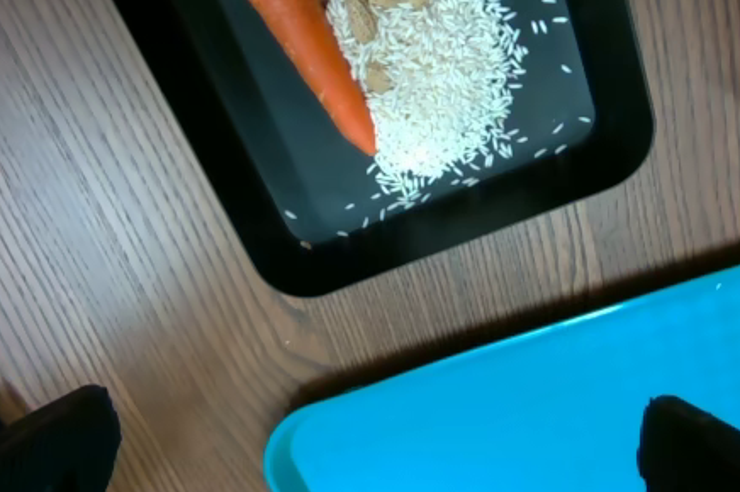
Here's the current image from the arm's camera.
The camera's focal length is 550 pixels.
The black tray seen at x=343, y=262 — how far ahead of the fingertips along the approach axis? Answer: Still 17.4 cm.
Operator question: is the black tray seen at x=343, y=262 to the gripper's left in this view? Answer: Yes.
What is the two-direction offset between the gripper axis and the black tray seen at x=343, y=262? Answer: The gripper should go 1.9 cm left and 7.0 cm down.
